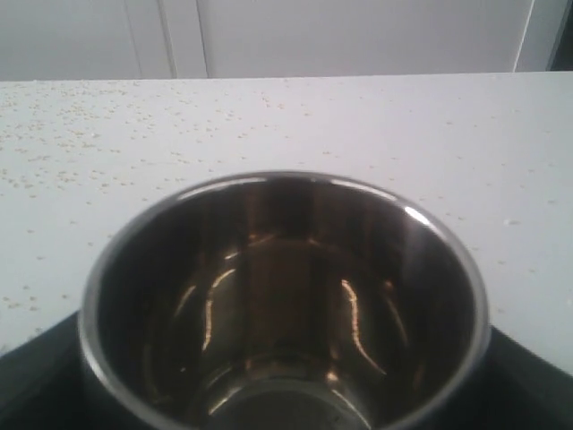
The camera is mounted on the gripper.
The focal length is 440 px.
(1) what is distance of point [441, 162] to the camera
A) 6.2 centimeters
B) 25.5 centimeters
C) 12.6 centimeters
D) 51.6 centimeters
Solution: B)
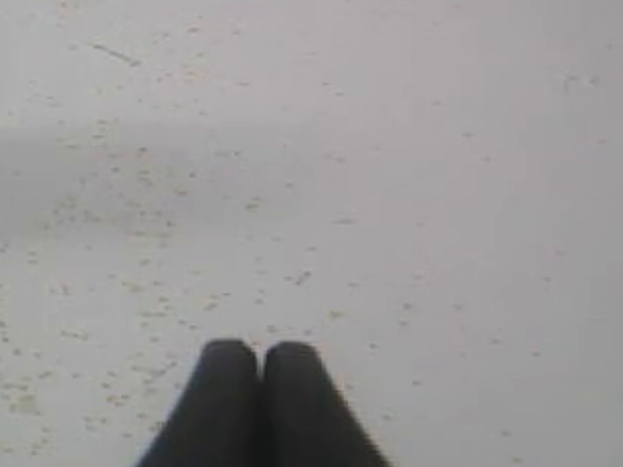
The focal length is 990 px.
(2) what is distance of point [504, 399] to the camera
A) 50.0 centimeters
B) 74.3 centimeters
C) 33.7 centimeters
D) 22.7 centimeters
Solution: C)
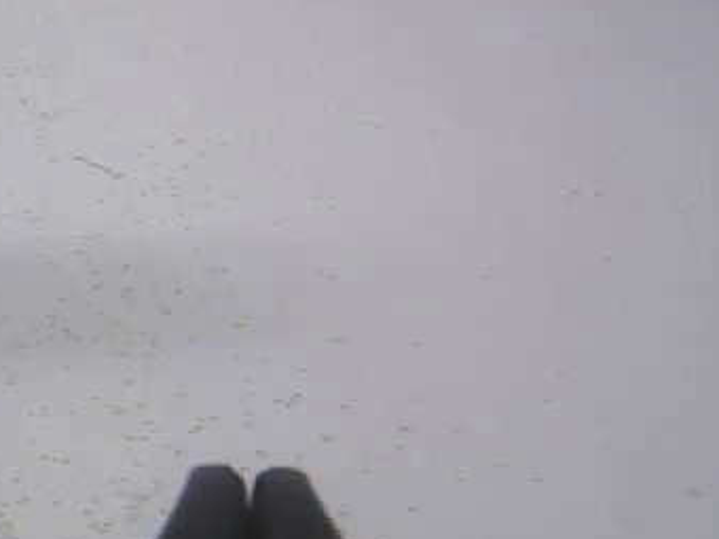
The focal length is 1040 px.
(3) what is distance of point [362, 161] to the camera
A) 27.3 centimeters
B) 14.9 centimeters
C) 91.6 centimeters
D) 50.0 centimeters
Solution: D)
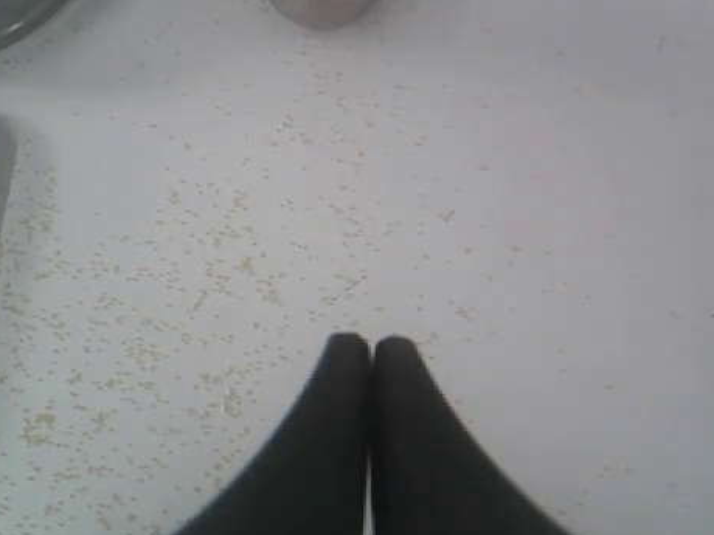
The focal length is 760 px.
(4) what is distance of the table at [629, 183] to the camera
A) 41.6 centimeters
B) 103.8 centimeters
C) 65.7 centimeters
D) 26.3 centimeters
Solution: A)
